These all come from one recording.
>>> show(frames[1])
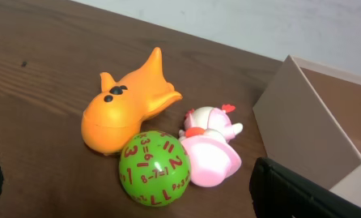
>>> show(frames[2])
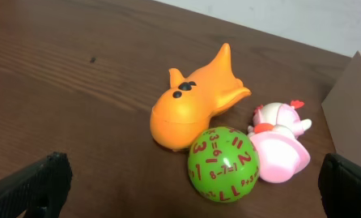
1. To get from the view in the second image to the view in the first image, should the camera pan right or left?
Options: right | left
right
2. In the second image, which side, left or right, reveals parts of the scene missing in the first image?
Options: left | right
left
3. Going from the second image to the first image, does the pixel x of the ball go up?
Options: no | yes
no
